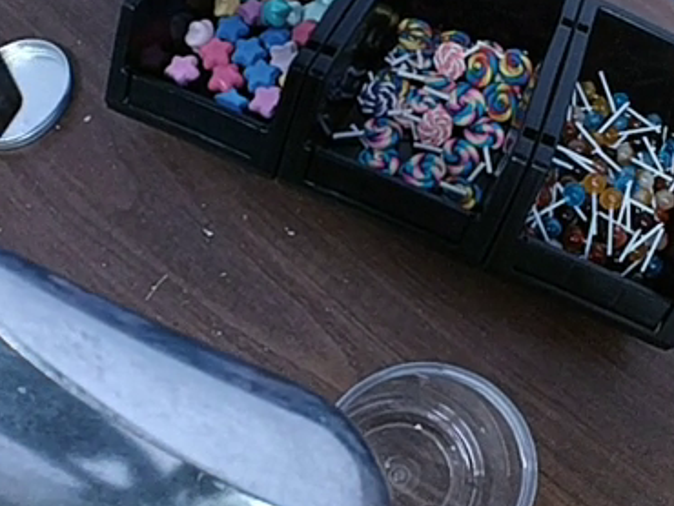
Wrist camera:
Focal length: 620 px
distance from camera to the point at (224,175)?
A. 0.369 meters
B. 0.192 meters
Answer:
A. 0.369 meters
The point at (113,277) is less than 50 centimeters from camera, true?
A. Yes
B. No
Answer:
A. Yes
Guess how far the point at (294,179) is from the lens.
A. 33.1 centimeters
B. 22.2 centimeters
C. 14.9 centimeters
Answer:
A. 33.1 centimeters
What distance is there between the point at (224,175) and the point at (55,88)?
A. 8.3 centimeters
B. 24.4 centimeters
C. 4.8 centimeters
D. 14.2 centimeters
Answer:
D. 14.2 centimeters
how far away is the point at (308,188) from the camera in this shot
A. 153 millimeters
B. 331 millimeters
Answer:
B. 331 millimeters
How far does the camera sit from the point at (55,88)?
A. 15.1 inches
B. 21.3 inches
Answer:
A. 15.1 inches
